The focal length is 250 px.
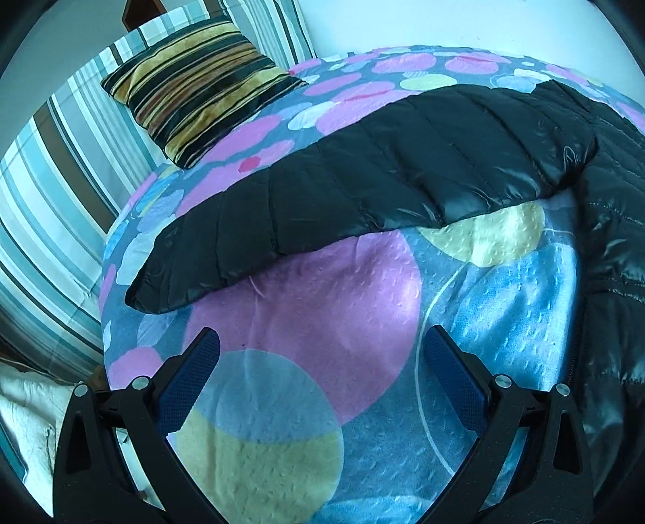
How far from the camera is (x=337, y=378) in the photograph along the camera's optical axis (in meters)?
0.103

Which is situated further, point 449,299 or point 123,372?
point 123,372

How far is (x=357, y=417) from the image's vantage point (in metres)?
0.090

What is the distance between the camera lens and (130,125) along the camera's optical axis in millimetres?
419

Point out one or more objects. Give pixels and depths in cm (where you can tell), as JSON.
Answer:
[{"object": "striped headboard", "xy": [48, 194]}, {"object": "striped cushion", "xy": [201, 84], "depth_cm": 42.2}]

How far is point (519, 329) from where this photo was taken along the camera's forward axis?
0.084m

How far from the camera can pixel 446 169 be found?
5.72 inches

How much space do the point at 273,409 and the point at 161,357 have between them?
97 mm

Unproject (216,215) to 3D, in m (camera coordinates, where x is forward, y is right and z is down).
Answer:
(0.189, -0.088, -0.036)

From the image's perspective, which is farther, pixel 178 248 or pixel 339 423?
pixel 178 248

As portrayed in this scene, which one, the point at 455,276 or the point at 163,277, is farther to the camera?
the point at 163,277

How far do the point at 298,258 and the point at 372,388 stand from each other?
90 millimetres

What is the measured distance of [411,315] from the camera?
4.39 inches

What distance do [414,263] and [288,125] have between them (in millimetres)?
322

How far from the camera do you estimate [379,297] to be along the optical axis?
0.123m

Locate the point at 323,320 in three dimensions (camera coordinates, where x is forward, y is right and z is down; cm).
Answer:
(12.4, -0.1, 3.1)

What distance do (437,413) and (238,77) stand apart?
69.7cm

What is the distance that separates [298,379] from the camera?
10.8cm
